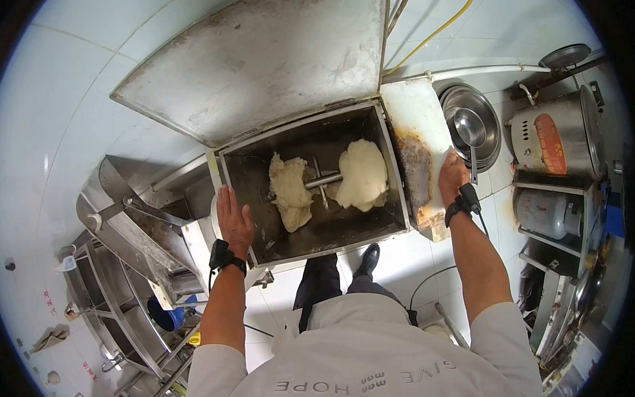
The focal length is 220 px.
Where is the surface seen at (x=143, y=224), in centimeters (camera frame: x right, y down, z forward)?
(-41.6, 6.2, 38.9)

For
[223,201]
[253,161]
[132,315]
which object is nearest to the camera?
[223,201]

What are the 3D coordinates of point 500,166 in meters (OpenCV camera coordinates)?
(1.383, -0.244, 1.176)

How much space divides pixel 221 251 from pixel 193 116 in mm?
285

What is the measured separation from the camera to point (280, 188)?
701 millimetres

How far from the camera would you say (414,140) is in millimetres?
454

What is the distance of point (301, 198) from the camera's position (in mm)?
692

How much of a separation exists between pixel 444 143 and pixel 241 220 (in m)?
0.523

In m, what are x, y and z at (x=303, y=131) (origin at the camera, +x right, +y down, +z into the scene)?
(-0.048, -0.231, 0.720)

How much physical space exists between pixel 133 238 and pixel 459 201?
91.8cm

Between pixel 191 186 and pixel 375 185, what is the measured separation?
87.3 centimetres

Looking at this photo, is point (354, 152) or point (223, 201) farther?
point (354, 152)

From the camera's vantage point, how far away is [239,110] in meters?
0.386

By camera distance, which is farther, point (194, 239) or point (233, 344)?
point (194, 239)

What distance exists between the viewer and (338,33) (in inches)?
9.68

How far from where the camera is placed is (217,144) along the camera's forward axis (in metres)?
0.484

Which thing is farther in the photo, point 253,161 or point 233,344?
point 253,161

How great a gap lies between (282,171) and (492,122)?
2.924 feet

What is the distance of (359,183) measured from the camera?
57.2cm

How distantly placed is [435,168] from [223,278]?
0.534 m

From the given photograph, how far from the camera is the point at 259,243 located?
596 mm

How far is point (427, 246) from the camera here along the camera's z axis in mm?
1272

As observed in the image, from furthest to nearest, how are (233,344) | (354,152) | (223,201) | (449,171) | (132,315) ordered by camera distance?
(132,315) > (354,152) > (223,201) > (449,171) > (233,344)
